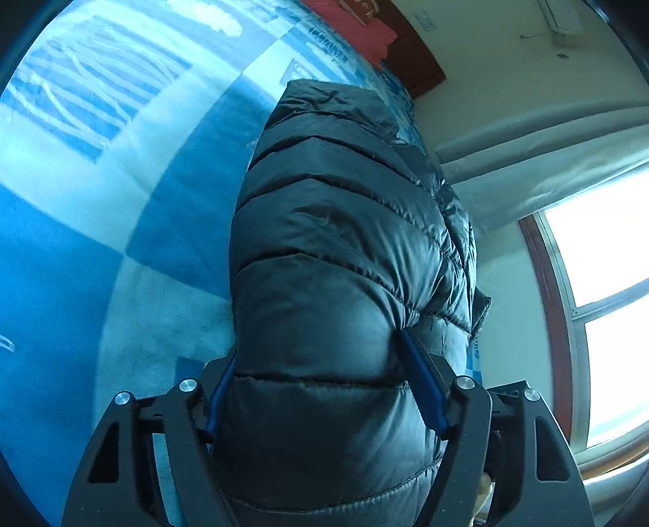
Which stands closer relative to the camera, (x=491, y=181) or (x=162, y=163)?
(x=162, y=163)

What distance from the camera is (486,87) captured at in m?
0.93

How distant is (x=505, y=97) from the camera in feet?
2.65

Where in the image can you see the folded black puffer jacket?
(345, 283)

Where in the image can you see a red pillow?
[368,39]

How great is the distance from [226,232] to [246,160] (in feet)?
0.22

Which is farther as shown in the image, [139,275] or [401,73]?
[401,73]

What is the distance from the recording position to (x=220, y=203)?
5.77 inches

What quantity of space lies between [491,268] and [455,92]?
1193mm

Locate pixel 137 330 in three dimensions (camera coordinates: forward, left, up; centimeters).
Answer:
(8.9, 9.1, -2.9)

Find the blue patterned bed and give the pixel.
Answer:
(101,202)

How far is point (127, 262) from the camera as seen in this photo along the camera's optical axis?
0.305ft

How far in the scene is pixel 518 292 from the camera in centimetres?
63.2

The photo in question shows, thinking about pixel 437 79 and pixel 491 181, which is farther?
pixel 437 79

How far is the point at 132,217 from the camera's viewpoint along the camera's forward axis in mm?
99

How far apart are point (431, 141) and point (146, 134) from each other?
1302 millimetres

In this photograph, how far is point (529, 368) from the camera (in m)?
0.52

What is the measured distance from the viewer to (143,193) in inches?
4.13

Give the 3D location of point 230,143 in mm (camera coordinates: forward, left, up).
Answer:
(163, 75, 98)

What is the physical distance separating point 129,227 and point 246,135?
0.13 metres
